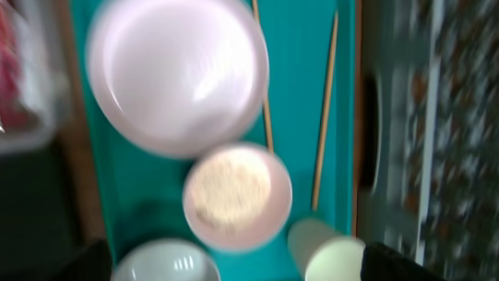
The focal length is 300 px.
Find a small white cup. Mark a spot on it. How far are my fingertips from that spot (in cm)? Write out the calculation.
Where the fingertips would meet: pixel (234, 253), depth: about 9.5 cm
Small white cup: pixel (326, 251), depth: about 31.5 cm
Forward = object depth - fingertip depth = 31.5 - 9.5 = 22.0 cm
Right of the fingertips: about 9.4 cm
Down from the fingertips: about 7.7 cm
Total distance = sqrt(forward^2 + right^2 + down^2) = sqrt(22.0^2 + 9.4^2 + 7.7^2) = 25.1 cm
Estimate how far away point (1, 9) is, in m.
0.267
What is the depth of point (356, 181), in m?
0.403
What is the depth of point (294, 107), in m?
0.366
